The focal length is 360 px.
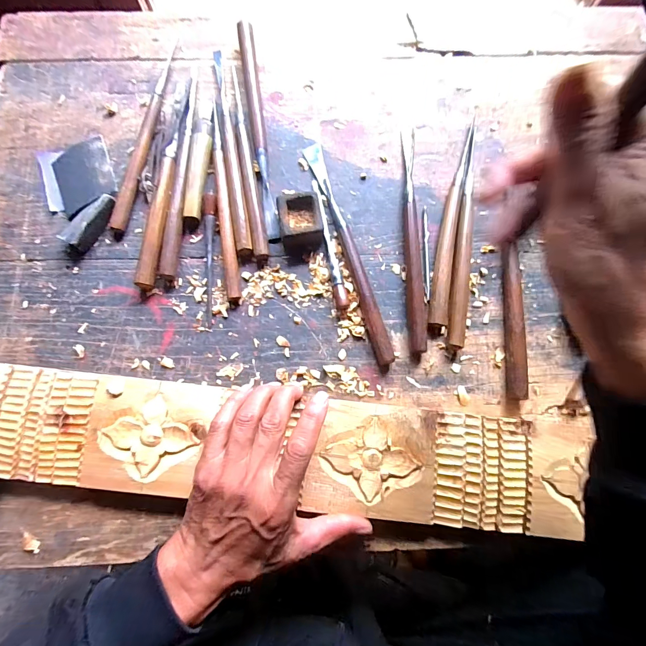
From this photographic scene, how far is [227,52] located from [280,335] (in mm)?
353

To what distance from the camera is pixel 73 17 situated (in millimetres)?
444

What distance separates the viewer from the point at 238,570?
0.913ft

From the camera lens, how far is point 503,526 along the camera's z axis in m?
0.323

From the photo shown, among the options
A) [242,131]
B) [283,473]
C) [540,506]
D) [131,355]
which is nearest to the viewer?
[283,473]

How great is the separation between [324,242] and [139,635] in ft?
1.225

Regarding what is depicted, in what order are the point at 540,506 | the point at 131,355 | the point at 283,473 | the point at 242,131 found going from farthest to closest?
the point at 242,131, the point at 131,355, the point at 540,506, the point at 283,473

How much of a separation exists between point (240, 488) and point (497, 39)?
0.583 meters

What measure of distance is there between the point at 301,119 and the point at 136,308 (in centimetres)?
28.7

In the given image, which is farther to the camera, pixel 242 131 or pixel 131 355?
pixel 242 131

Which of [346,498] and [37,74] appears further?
[37,74]

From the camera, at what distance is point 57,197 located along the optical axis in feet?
1.314

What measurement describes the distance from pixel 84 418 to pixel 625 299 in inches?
16.06

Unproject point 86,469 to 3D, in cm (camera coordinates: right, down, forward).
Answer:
(-21.2, 13.2, 32.0)

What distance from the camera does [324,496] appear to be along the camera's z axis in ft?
1.051

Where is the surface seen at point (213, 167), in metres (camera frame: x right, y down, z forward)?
(-0.123, -0.175, 0.401)

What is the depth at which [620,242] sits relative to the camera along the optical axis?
6.62 inches

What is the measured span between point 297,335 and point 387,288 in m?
0.110

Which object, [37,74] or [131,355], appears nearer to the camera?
[131,355]

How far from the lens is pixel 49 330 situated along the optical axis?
37.5 cm

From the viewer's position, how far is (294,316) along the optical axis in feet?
1.242

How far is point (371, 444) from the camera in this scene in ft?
1.070

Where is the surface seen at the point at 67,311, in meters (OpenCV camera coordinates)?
(-0.270, -0.012, 0.377)
